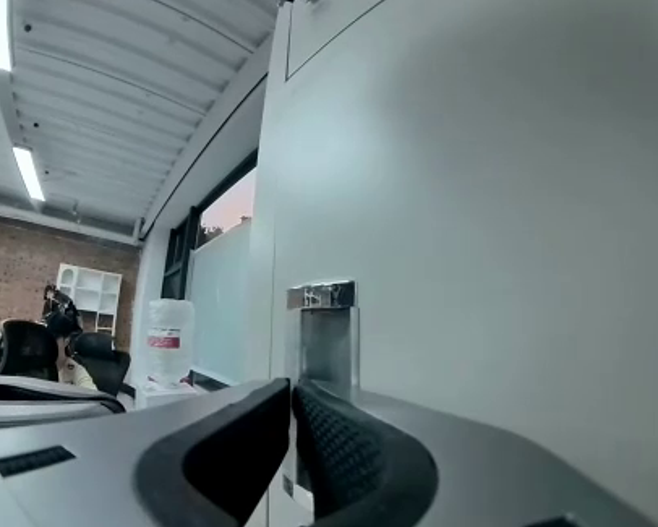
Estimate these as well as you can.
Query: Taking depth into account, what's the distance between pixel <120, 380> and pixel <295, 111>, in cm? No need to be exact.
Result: The actual distance between pixel <120, 380> and pixel <295, 111> is close to 182 centimetres.
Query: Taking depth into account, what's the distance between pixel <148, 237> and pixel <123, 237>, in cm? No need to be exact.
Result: The actual distance between pixel <148, 237> and pixel <123, 237> is close to 50 centimetres.
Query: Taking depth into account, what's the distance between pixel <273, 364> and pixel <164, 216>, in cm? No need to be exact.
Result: The actual distance between pixel <273, 364> and pixel <164, 216> is close to 353 centimetres.
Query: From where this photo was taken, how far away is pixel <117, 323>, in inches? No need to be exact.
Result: The camera sees pixel <117, 323> at a depth of 114 inches.
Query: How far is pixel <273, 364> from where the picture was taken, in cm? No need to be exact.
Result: From the lens, pixel <273, 364> is about 13 centimetres away.
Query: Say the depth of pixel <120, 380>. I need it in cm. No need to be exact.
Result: In camera coordinates, pixel <120, 380> has a depth of 114 centimetres.
